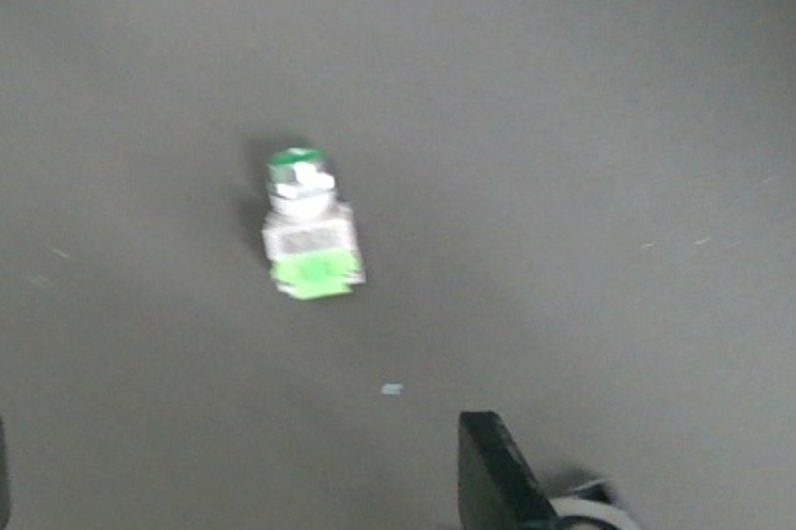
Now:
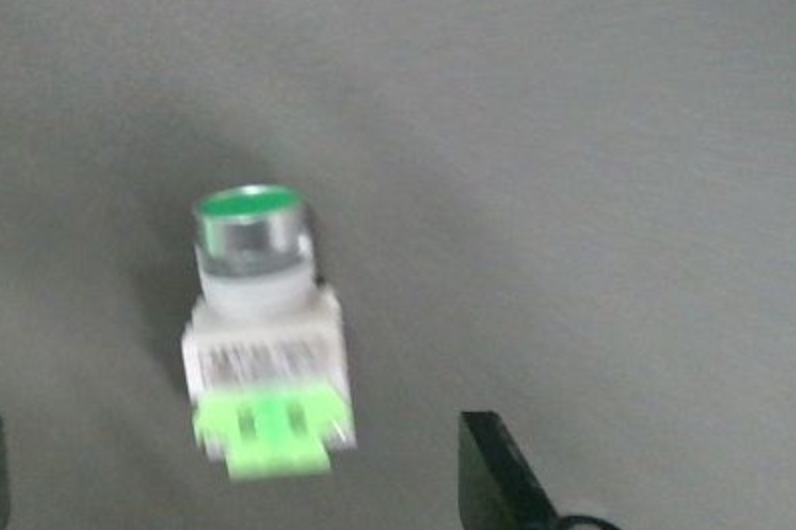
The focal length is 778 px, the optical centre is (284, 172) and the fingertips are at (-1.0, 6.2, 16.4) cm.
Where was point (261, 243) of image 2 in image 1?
[304, 180]
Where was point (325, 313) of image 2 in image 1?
[341, 214]
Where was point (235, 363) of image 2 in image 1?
[292, 242]
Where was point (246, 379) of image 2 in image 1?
[299, 250]
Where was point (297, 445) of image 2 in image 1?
[329, 282]
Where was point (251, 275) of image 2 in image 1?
[299, 197]
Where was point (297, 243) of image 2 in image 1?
[325, 180]
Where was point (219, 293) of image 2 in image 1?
[281, 206]
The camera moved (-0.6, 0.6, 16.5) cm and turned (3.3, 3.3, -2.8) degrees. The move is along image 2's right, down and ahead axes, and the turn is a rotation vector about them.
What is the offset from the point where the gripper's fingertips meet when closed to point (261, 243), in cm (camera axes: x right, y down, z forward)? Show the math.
In image 1: (304, 180)
Lens distortion: small, but the shift is too small to rely on once the turn is undone
Estimated depth ≈ 17.3 cm
Right of the camera = (x - centre x) · depth / focal length = (261 - 284) · 17.3 / 778 = -0.5 cm
Down from the camera = (y - centre y) · depth / focal length = (243 - 172) · 17.3 / 778 = 1.6 cm
Offset = (right, down, depth) - fingertips = (-0.5, 1.6, 17.3) - (-1.0, 6.2, 16.4) = (0.5, -4.6, 0.9) cm
Between the fingers? no
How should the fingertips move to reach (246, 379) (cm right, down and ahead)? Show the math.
In image 1: (299, 250)
Lens distortion: small
Without the rotation = (299, 250) rotated by (-3.3, -3.3, 2.8) degrees = (249, 295)
Disparity in y = 295 - 379 = -84 px
Pixels from centre = 295 - 172 = 123 px
Depth = (focal length · move down - pixels from centre · move ahead) / disparity = (778 · 0.6 - 123 · 16.5) / (-84) = (466.8 - 2029.5) / (-84) = -1562.7 / (-84) = 18.6 cm
Right of the camera = (x - centre x) · depth / focal length = (246 - 284) · 18.6 / 778 = -0.9 cm
Down from the camera = (y - centre y) · depth / focal length = (379 - 172) · 18.6 / 778 = 4.9 cm
Offset = (right, down, depth) - fingertips = (-0.9, 4.9, 18.6) - (-1.0, 6.2, 16.4) = (0.1, -1.3, 2.2) cm
Between the fingers? no
